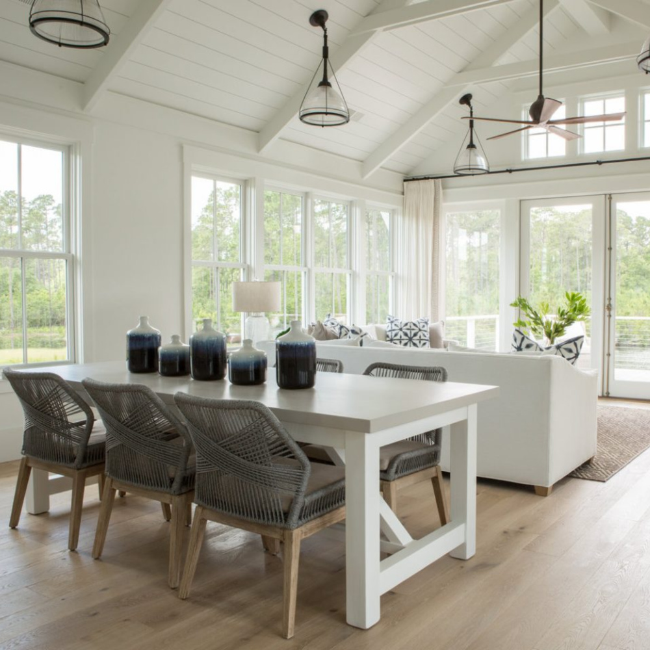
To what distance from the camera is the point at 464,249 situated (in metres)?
8.56

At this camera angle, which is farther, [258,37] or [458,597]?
[258,37]

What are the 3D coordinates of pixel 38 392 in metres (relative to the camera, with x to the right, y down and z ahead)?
(-1.29, 0.30, 2.96)

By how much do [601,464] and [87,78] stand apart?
14.8 feet

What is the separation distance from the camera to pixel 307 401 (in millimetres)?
2479

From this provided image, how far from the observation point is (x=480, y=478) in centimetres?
412

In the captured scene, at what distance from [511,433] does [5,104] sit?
12.6ft

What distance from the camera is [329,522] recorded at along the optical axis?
93.2 inches

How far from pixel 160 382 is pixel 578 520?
2.20m

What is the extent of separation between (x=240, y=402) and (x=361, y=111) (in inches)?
211

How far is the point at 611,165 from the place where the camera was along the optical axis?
7.43 m

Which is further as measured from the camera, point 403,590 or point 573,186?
point 573,186

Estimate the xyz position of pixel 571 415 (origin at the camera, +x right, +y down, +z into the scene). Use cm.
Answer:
(150, 55, 402)

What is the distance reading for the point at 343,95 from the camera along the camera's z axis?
644 cm

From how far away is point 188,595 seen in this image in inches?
97.4

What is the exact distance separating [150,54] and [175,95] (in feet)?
1.68

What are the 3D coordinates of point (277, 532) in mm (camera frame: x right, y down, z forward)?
(-159, 703, 2229)

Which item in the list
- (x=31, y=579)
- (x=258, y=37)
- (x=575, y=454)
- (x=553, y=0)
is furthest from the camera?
(x=553, y=0)

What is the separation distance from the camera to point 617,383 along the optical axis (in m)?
7.55

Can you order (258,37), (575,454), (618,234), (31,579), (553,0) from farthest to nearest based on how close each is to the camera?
(618,234) > (553,0) > (258,37) > (575,454) > (31,579)

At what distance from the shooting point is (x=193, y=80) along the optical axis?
5258mm

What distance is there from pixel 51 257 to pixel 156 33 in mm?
1771

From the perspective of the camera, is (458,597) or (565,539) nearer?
(458,597)
